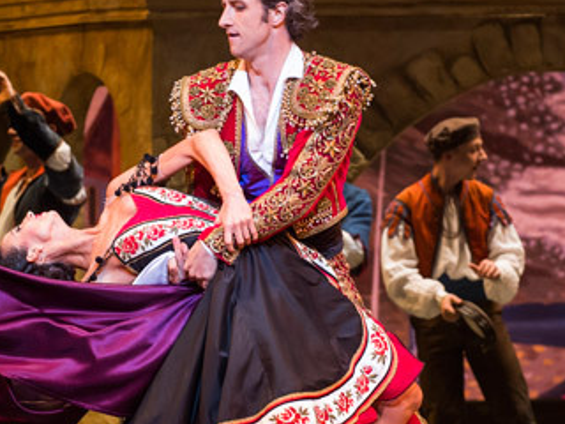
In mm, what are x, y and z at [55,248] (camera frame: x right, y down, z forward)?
(-588, 94, 11327)

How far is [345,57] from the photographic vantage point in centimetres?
1986

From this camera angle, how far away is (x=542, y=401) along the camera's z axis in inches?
898

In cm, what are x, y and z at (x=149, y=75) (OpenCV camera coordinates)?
(-61, -62, 1993)

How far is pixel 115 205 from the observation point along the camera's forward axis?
1128 cm

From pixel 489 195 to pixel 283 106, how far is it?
7188mm

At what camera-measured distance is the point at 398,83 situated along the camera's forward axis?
19.8 m

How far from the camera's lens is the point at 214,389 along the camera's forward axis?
10.6 meters

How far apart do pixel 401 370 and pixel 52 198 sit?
6.01 metres

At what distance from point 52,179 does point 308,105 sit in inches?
226

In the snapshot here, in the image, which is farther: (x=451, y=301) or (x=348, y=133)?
(x=451, y=301)

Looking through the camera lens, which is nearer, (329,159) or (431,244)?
(329,159)

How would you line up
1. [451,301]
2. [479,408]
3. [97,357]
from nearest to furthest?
1. [97,357]
2. [451,301]
3. [479,408]

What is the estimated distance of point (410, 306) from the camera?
17941mm

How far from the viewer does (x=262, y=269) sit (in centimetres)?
1087

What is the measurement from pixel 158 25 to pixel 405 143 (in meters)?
3.85

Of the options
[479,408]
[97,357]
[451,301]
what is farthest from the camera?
[479,408]

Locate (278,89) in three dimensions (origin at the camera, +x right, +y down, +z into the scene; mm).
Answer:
(-11, -315, 11209)

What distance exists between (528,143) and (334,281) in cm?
1255

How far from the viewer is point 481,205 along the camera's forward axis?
18194 millimetres

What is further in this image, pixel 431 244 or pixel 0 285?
pixel 431 244

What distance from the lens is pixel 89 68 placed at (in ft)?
67.7

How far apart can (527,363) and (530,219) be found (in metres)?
0.87
